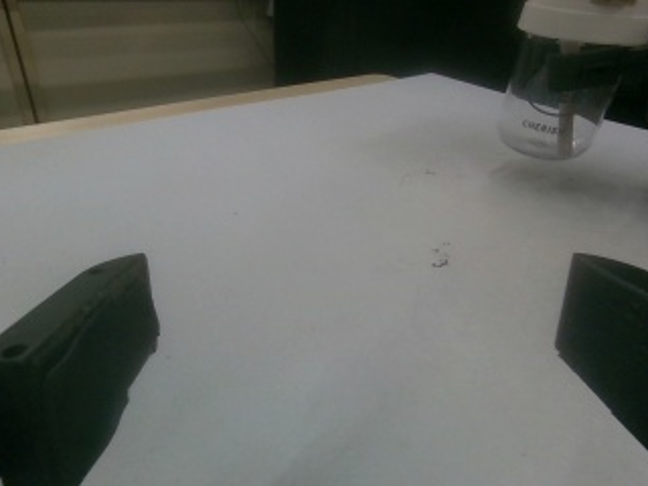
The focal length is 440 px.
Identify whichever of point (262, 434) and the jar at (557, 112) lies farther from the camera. The jar at (557, 112).
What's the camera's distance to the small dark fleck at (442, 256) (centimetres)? About 26.6 centimetres.
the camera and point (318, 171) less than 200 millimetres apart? No.
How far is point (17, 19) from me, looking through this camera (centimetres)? About 115.4 centimetres.
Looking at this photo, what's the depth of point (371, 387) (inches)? About 7.1 inches.
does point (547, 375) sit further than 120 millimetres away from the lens Yes.
